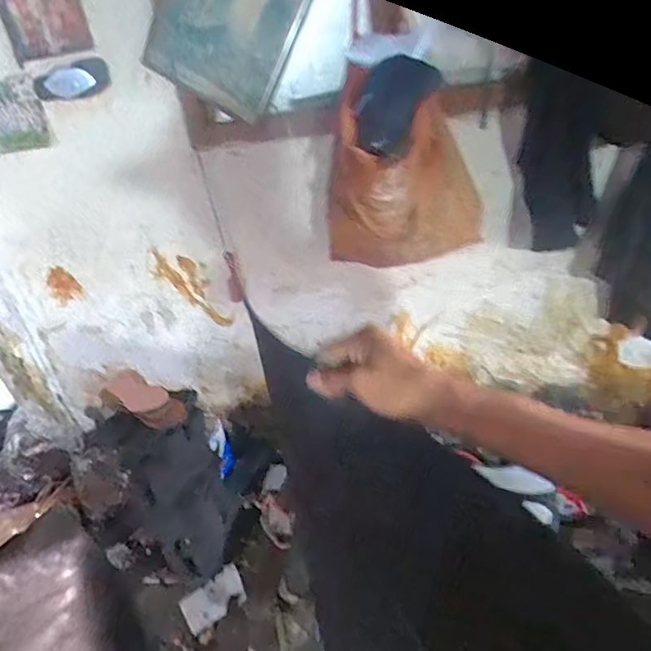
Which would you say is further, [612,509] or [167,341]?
[167,341]

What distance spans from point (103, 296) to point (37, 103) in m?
0.628

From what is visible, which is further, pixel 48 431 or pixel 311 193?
pixel 48 431

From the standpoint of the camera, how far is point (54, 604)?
152.6 cm

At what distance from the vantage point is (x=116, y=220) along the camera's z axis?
1.608m

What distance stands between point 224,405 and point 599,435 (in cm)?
154.8

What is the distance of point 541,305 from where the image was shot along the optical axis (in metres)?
1.370

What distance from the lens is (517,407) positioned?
1.404ft

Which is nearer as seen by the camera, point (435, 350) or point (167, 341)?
point (435, 350)

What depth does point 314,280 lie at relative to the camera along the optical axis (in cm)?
148.3

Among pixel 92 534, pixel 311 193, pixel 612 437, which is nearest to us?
pixel 612 437

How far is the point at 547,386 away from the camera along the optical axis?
4.991 feet

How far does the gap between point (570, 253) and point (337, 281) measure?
60.4 cm

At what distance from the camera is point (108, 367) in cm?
190.2

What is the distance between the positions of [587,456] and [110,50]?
148.6 centimetres

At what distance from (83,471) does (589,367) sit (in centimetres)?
179.8

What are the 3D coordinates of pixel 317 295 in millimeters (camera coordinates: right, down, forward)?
(-25, -91, 1530)

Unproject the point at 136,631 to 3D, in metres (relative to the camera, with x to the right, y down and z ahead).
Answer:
(-0.531, 0.859, 1.426)

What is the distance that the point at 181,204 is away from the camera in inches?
58.68

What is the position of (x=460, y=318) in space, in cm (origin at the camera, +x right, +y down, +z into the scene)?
(38.6, -2.0, 145.2)

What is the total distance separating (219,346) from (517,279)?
3.238ft

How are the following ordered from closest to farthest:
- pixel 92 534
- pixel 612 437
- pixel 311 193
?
pixel 612 437 → pixel 311 193 → pixel 92 534

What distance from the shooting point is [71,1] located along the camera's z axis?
1.301 m
